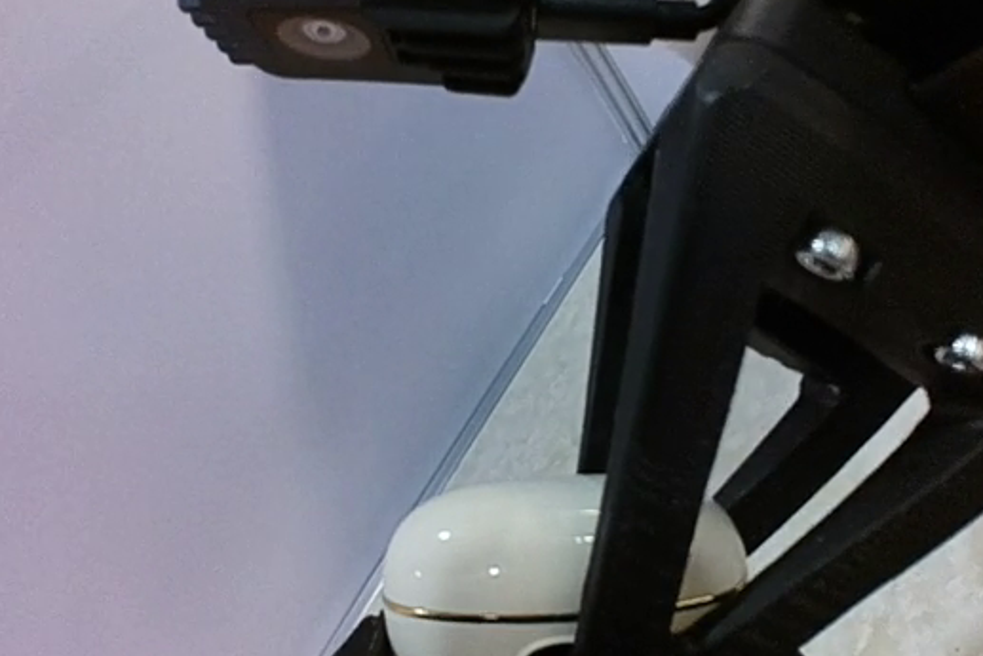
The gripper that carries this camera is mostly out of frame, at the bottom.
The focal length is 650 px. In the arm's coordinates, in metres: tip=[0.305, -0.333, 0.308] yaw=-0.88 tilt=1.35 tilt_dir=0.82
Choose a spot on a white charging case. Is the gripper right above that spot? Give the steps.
White charging case: pixel (487, 561)
Going straight down, the gripper lands at: (566, 654)
Offset right in the picture ≈ 0.003 m
Offset up in the picture ≈ 0.003 m
Picture right, in the arm's axes = (cos(yaw), sin(yaw)) = (cos(-0.88), sin(-0.88)) = (0.637, -0.771)
Picture up, in the arm's axes = (-sin(yaw), cos(yaw)) = (0.771, 0.637)
Move = offset right × picture right + offset up × picture up = 0.003 × (0.637, -0.771) + 0.003 × (0.771, 0.637) = (0.004, 0.000) m
New position = tip + move = (0.305, -0.333) + (0.004, 0.000) = (0.309, -0.333) m
Distance to move = √(0.004² + 0.000²) = 0.004 m
Lined up (within 0.02 m)? 0.004 < 0.02, so yes
